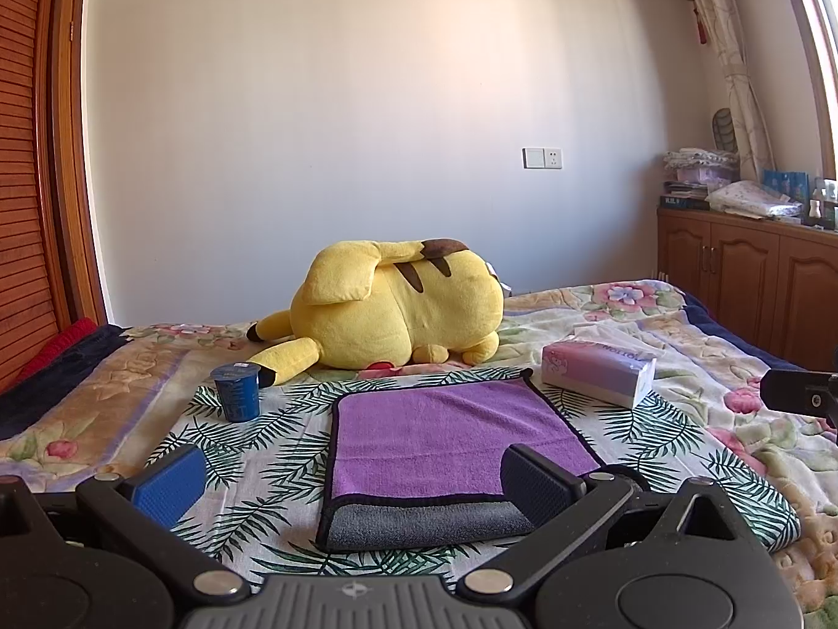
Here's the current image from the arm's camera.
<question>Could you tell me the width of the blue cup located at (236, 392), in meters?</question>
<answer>For the blue cup located at (236, 392), the width is 0.057 m.</answer>
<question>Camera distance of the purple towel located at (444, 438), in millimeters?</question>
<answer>Looking through the camera, the purple towel located at (444, 438) is about 505 mm away.</answer>
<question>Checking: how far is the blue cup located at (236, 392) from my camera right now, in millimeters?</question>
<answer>From the lens, the blue cup located at (236, 392) is about 579 mm away.</answer>
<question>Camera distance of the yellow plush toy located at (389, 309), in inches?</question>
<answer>From the lens, the yellow plush toy located at (389, 309) is about 30.7 in away.</answer>
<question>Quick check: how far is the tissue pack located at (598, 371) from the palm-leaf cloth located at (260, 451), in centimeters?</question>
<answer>The tissue pack located at (598, 371) and the palm-leaf cloth located at (260, 451) sit about 44.7 cm from each other.</answer>
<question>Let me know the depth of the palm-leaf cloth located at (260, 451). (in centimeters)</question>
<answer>The distance from the camera to the palm-leaf cloth located at (260, 451) is 52.2 cm.</answer>
